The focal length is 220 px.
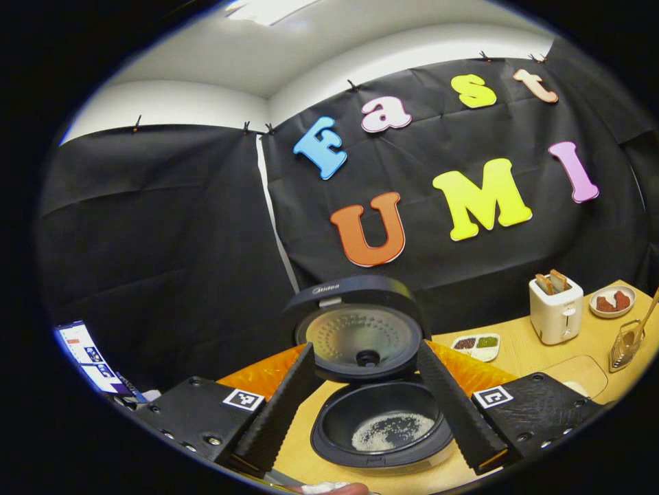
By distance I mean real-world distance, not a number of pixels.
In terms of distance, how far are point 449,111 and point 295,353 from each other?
0.982 m

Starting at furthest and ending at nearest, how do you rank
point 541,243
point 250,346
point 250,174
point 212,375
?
1. point 250,174
2. point 250,346
3. point 212,375
4. point 541,243

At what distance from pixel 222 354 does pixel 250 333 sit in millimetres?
180

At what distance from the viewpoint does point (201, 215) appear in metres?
0.807

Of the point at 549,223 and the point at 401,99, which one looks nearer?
the point at 549,223

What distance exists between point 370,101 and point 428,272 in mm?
913

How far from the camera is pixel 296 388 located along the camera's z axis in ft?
0.315

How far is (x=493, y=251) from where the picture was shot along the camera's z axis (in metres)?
0.585

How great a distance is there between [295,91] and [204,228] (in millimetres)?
1607

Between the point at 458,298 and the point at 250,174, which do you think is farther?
the point at 250,174

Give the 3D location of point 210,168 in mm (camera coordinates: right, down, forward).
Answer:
(-570, -401, 848)

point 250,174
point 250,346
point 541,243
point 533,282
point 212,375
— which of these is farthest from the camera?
point 250,174

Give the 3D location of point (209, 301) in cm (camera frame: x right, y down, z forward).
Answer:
(-49.4, 23.7, 76.7)

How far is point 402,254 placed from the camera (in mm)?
767

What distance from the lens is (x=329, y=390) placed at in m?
0.504

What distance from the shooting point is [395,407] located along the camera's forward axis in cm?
29.0

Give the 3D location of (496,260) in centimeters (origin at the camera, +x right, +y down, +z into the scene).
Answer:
(55.4, 4.9, 57.8)

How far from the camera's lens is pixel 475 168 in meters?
0.599

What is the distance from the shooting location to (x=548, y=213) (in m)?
0.448

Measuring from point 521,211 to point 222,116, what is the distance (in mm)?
2090

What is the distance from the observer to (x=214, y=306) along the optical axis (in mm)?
776

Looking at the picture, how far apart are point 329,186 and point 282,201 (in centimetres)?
26.2

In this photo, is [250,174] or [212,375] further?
[250,174]
